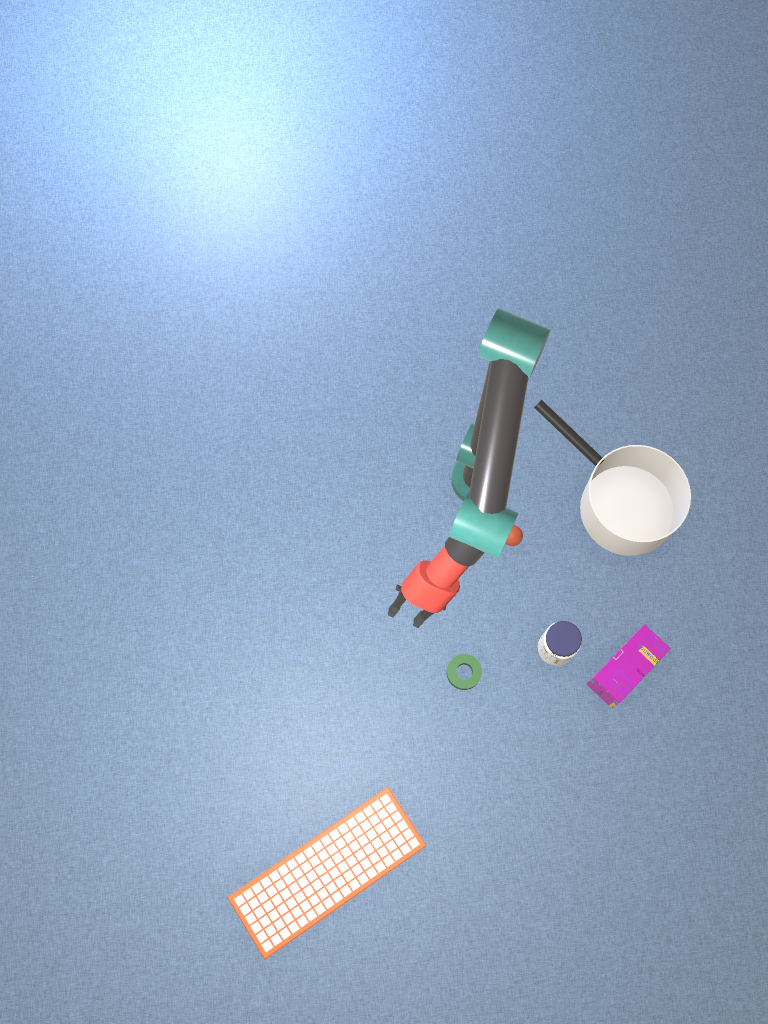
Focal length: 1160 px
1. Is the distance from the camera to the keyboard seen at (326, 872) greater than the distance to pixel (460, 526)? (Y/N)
Y
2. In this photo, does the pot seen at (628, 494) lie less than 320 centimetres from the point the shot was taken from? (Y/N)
Y
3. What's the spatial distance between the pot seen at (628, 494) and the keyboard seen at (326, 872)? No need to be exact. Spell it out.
ninety-six centimetres
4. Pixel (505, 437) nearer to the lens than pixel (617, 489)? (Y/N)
Y
